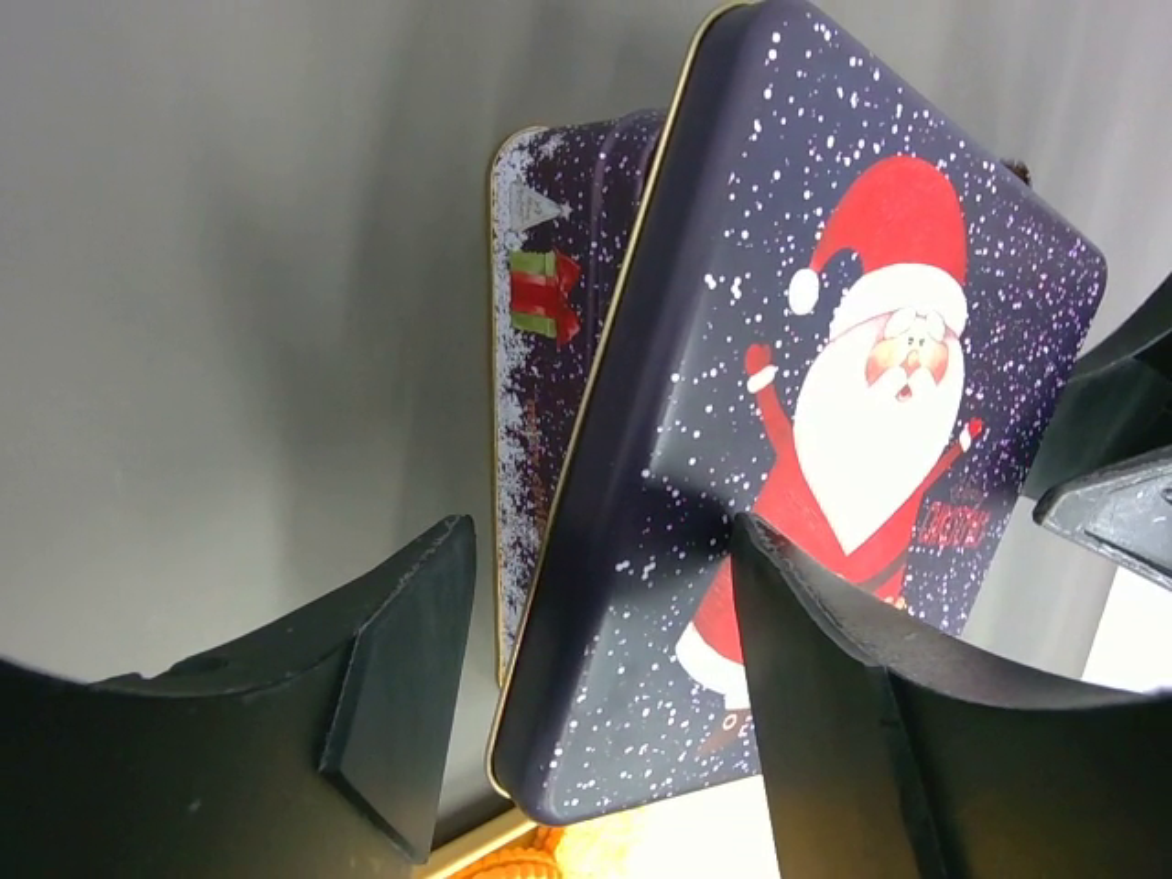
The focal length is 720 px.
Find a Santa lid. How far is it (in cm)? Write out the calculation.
Location: (901, 218)
Edge pixels: (874, 166), (878, 316)
Size in pixels = sqrt((878 - 874)^2 + (316 - 166)^2) = 150 px
Real size: about 3.3 cm
Depth = focal length * real size / size in pixels = 720 * 3.3 / 150 = 15.8 cm
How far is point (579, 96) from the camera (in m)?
0.179
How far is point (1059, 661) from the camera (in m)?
0.606
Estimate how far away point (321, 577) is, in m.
0.173
